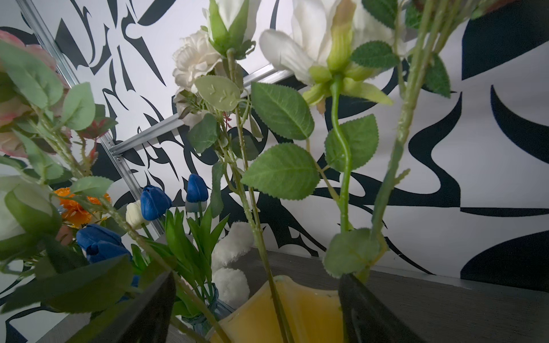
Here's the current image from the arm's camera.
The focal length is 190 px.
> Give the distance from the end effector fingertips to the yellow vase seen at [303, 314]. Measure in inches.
3.9 in
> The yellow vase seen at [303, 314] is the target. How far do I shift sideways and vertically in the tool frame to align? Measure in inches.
right 1.3 in, down 3.4 in
